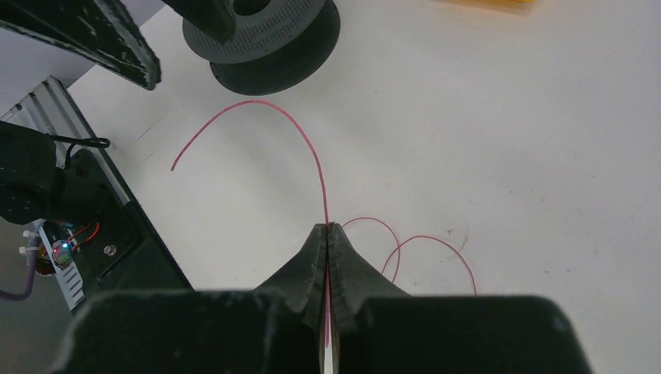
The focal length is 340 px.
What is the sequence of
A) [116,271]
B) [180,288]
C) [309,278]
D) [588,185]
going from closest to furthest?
[309,278]
[588,185]
[180,288]
[116,271]

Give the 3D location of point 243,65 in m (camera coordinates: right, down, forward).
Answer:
(-0.119, -0.169, 0.471)

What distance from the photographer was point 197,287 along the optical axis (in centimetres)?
36.5

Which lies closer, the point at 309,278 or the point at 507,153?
the point at 309,278

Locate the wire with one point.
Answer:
[315,156]

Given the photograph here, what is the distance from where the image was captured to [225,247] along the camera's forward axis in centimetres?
37.4

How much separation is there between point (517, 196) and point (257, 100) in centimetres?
32.8

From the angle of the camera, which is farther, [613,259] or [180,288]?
[180,288]

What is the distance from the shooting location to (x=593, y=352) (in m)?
0.26

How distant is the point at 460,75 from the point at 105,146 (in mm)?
486

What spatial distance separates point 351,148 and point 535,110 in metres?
0.20

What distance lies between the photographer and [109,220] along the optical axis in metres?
0.42

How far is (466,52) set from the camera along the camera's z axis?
1.286 ft

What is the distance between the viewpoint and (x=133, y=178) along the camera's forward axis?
17.63 inches

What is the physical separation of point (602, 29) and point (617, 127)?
0.401 ft

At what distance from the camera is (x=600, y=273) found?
0.28 metres

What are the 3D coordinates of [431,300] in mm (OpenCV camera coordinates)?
(10, 11, 31)

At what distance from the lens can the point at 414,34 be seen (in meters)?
0.42
